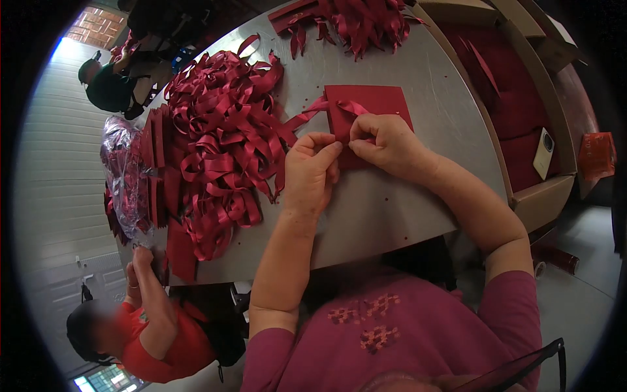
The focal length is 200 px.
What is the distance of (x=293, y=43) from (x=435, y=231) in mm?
478

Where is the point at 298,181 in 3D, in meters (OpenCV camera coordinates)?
(-0.029, -0.034, 0.257)

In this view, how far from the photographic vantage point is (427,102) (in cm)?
28.6

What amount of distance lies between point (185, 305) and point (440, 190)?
87.2 centimetres

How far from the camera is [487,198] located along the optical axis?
0.681 ft

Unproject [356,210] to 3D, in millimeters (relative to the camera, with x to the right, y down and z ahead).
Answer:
(63, 6, 356)

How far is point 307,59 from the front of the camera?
0.336 meters

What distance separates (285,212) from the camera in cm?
27.4

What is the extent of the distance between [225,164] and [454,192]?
37.6 centimetres

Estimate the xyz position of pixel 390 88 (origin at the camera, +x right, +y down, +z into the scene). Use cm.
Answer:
(11.9, -20.5, 28.7)

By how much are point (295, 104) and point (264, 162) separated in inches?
5.11

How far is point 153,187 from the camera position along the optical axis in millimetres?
407

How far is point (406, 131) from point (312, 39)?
0.328 metres

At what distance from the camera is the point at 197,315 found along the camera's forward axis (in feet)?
1.946

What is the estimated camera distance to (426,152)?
0.718ft

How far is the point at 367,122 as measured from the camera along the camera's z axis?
0.230 meters

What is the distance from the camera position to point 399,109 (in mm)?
292
